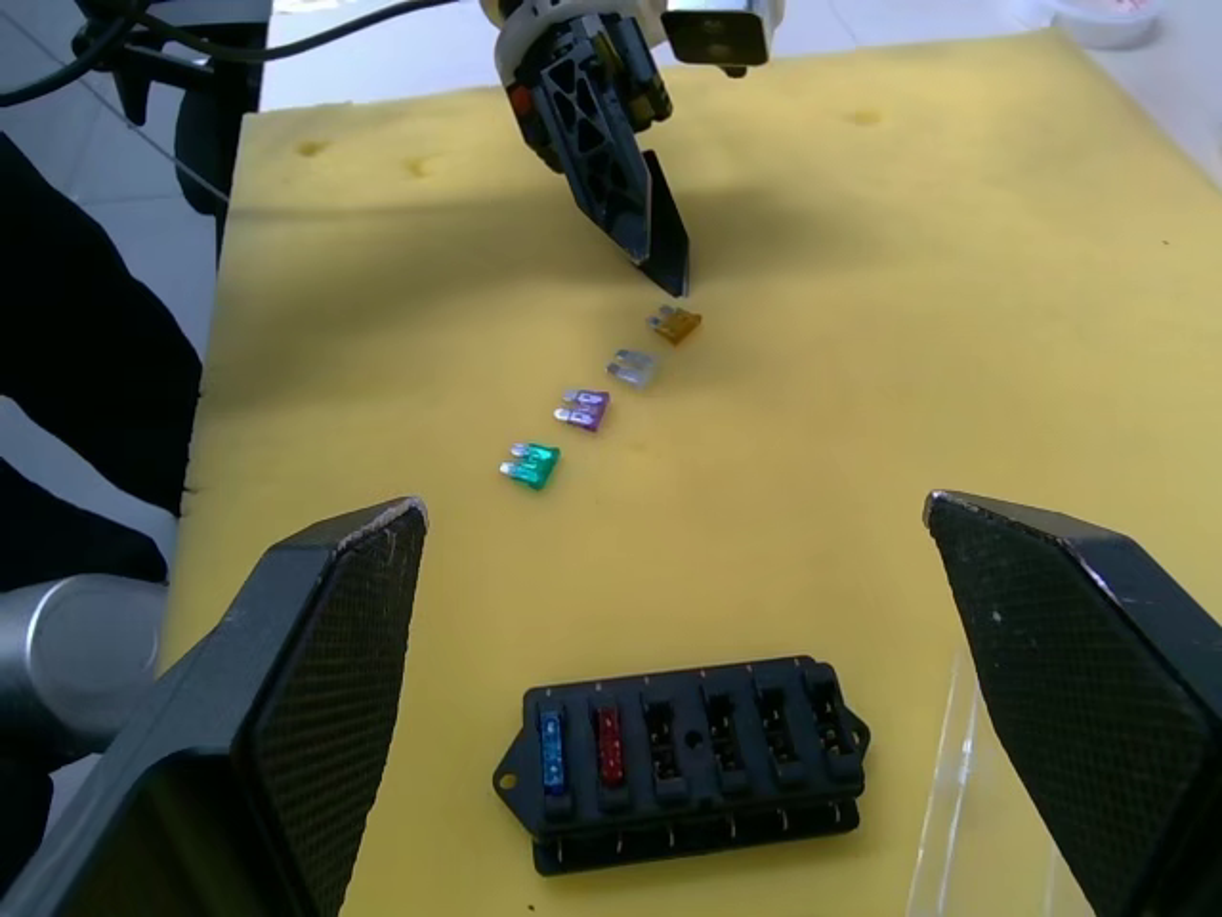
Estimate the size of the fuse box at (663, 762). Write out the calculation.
Actual size: about 10.9 cm
Opposite edges: (495, 787), (868, 733)
Size in pixels = sqrt((868 - 495)^2 + (787 - 733)^2) = 377 px
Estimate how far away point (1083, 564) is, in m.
0.072
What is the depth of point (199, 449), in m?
0.292
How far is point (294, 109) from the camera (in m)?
0.427
